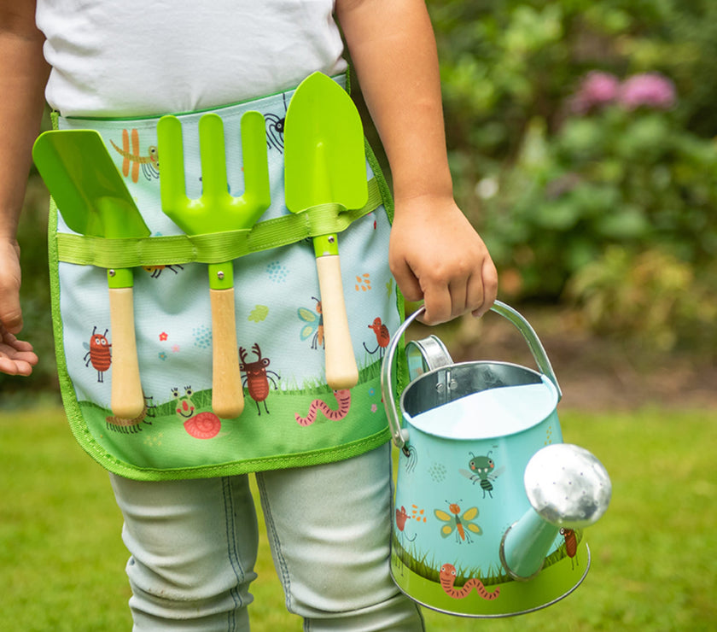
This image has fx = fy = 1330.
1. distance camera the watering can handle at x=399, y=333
That's 0.869 m.
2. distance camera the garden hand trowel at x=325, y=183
That's 0.875 m.
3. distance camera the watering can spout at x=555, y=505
That's 0.744 m.
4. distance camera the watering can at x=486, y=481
That's 0.816 m.
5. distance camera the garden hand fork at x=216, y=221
That's 0.855 m.
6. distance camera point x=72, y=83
That's 0.885 m.
